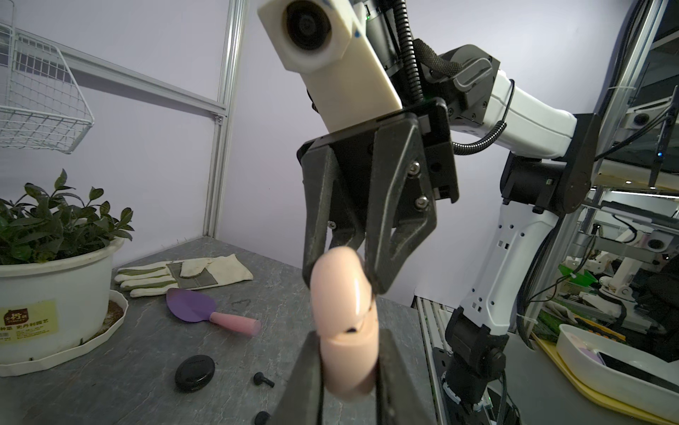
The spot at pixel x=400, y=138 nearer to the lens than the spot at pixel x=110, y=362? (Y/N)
Y
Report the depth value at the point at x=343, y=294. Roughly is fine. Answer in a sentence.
It's about 0.08 metres away.
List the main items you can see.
Robot arm, potted plant, white wire basket, gloves, a purple scoop with a pink handle, a round black object and a white tray.
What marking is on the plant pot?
It has a yellow label with a dark cartoon-like figure and some writing on it.
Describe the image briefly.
A robot arm's gripper holds a smooth pinkish object above a grey work surface, with a potted plant and small tools off to the left.
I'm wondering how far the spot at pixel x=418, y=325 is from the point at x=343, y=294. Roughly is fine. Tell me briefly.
Straight line: 0.62 metres.
